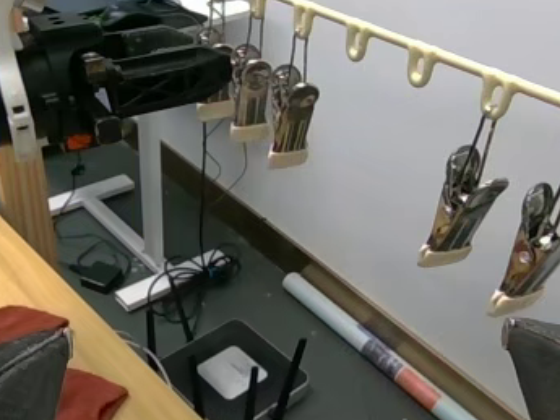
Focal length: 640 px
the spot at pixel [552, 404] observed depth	3.7 inches
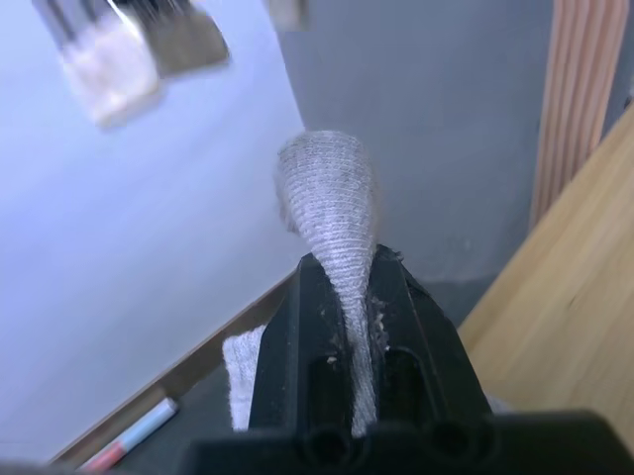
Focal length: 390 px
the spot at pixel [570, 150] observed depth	12.8 inches
